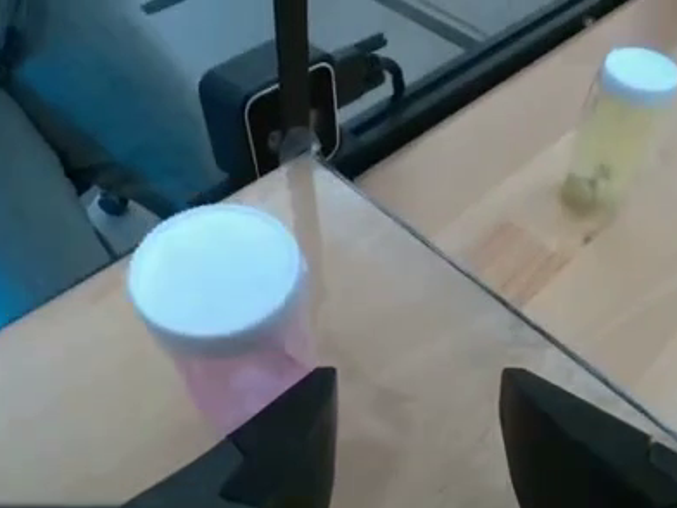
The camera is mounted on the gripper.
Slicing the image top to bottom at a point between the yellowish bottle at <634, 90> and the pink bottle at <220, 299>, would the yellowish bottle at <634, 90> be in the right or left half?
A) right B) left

A

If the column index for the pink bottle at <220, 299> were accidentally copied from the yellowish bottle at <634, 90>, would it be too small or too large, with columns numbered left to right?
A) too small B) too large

B

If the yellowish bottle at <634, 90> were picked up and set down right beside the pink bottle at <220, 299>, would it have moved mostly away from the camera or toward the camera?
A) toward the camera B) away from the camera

A

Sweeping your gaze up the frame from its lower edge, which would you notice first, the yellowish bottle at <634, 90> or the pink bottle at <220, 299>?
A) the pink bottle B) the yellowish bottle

A

